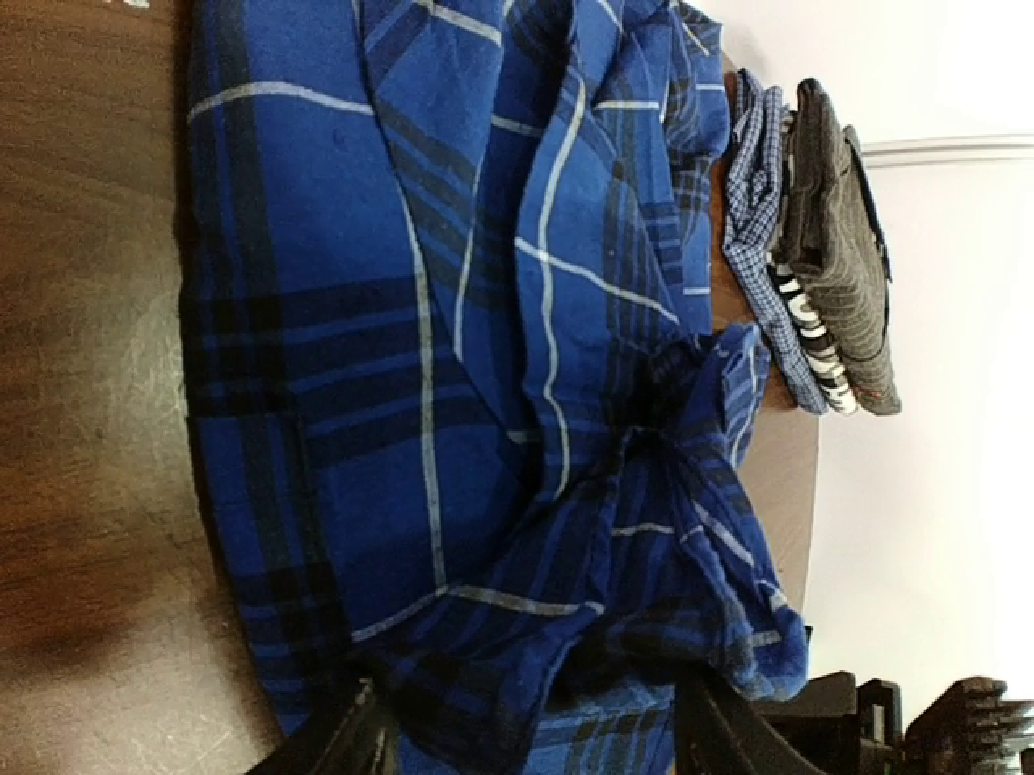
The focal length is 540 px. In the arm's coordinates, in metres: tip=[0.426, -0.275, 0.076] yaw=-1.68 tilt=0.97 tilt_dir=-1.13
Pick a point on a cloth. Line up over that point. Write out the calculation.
Cloth: at (472, 415)
Spot straight below the gripper: (516, 677)
Offset right in the picture ≈ 0.026 m, ignoring height (the point only appears left of the landing spot because of the viewpoint)
Offset up in the picture ≈ 0.051 m
Picture right, in the arm's axes = (cos(yaw), sin(yaw)) = (cos(-1.68), sin(-1.68)) = (-0.109, -0.994)
Picture up, in the arm's axes = (-sin(yaw), cos(yaw)) = (0.994, -0.109)
Move = offset right × picture right + offset up × picture up = 0.026 × (-0.109, -0.994) + 0.051 × (0.994, -0.109) = (0.048, -0.031) m
Target = tip + move = (0.426, -0.275) + (0.048, -0.031) = (0.474, -0.306) m
Length of the move = √(0.048² + (-0.031)²) = 0.057 m
Lined up to begin with (within 0.02 m)? 0.057 ≥ 0.02, so no
